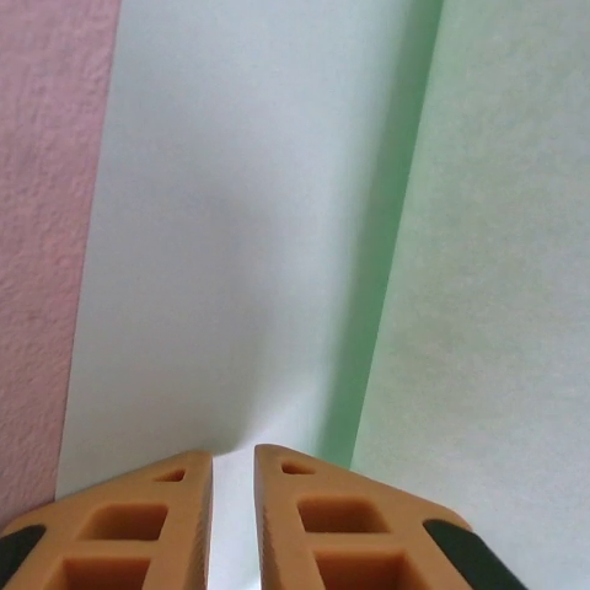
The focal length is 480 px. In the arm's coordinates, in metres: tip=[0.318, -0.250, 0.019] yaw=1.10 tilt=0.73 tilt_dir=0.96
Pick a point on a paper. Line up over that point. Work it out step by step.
Paper: pixel (230, 246)
Spot straight below the gripper: (221, 459)
Error right in the picture ~ 0.001 m
Error up in the picture ~ 0.047 m
Picture right, in the arm's axes = (cos(yaw), sin(yaw)) = (cos(1.10), sin(1.10)) = (0.454, 0.891)
Picture up, in the arm's axes = (-sin(yaw), cos(yaw)) = (-0.891, 0.454)
Move = error right * picture right + error up * picture up = 0.001 * (0.454, 0.891) + 0.047 * (-0.891, 0.454) = (-0.041, 0.022) m
New position = tip + move = (0.318, -0.250) + (-0.041, 0.022) = (0.277, -0.228) m
Distance to move = sqrt((-0.041)**2 + 0.022**2) = 0.047 m
Lined up before the move (within 0.02 m)? 0.047 >= 0.02, so no
